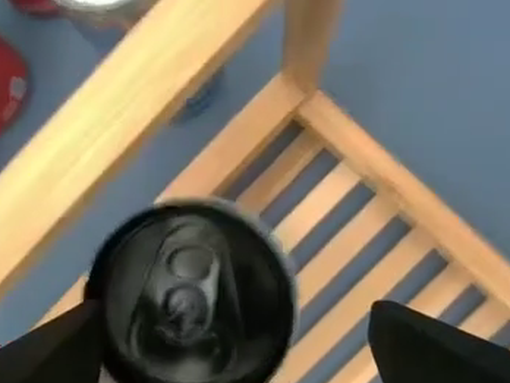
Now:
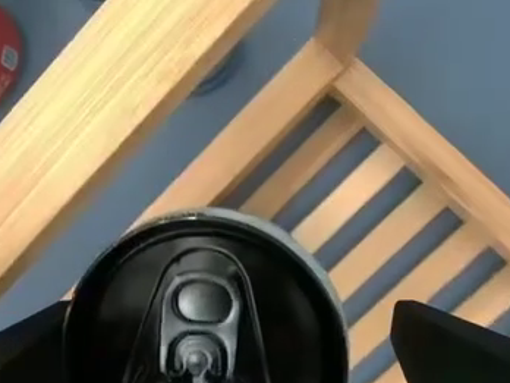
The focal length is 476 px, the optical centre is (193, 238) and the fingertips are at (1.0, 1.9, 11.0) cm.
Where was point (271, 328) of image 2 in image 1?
[243, 284]
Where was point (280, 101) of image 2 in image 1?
[252, 125]
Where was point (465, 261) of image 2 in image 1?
[414, 262]
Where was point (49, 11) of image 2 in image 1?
[52, 47]
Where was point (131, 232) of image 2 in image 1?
[135, 215]
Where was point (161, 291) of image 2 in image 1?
[159, 257]
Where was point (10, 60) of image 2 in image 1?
[18, 89]
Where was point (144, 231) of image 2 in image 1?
[146, 213]
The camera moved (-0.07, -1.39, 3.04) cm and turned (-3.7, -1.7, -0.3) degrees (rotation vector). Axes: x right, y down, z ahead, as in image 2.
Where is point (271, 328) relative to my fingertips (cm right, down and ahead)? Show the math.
In image 1: (243, 284)
Lens distortion: small
Corrected for the turn = (243, 284) rotated by (3.7, 1.7, 0.3) degrees = (257, 254)
Parallax in y = 254 − 328 = -74 px
Pixels from centre = 254 − 238 = 16 px
Depth = (focal length × move down − pixels from centre × move ahead) / parallax = (476 × (-1.39) − 16 × 3.04) / (-74) = (-661.64 − 48.64) / (-74) = -710.28 / (-74) = 9.6 cm
Right of the camera = (x − centre x) × depth / focal length = (271 − 193) × 9.6 / 476 = 1.6 cm
Down from the camera = (y − centre y) × depth / focal length = (328 − 238) × 9.6 / 476 = 1.8 cm
Offset = (right, down, depth) − fingertips = (1.6, 1.8, 9.6) − (1.0, 1.9, 11.0) = (0.6, -0.1, -1.4) cm
If I closed now, would that point be between the fingertips? yes
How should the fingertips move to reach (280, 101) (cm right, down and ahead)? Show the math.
In image 1: (252, 125)
Lens distortion: small
Corrected for the turn = (252, 125) rotated by (3.7, 1.7, 0.3) degrees = (268, 92)
Parallax in x = 268 − 280 = -12 px
Pixels from centre = 268 − 193 = 75 px
Depth = (focal length × move right − pixels from centre × move ahead) / parallax = (476 × (-0.07) − 75 × 3.04) / (-12) = (-33.32 − 228) / (-12) = -261.32 / (-12) = 21.8 cm
Right of the camera = (x − centre x) × depth / focal length = (280 − 193) × 21.8 / 476 = 4.0 cm
Down from the camera = (y − centre y) × depth / focal length = (101 − 238) × 21.8 / 476 = -6.3 cm
Offset = (right, down, depth) − fingertips = (4.0, -6.3, 21.8) − (1.0, 1.9, 11.0) = (3.0, -8.2, 10.8) cm
If I closed now, would that point be between the fingertips? no
